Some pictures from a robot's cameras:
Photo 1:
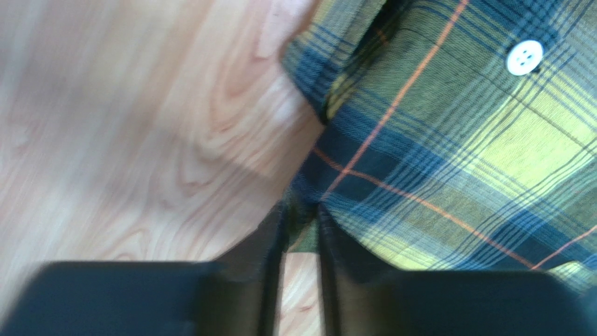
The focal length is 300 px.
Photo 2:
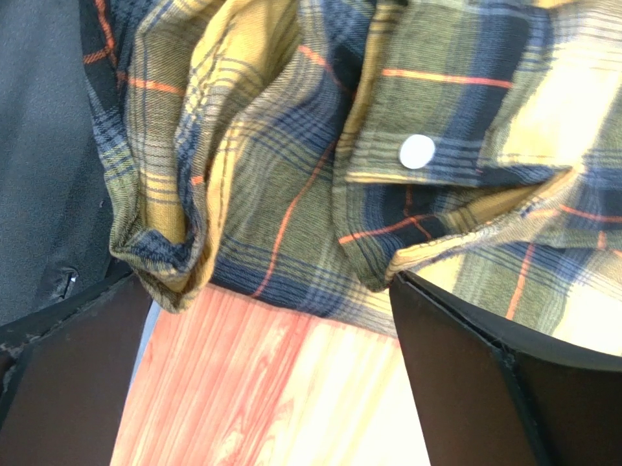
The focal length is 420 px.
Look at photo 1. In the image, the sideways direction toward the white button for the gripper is right.
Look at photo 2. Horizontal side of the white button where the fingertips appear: left
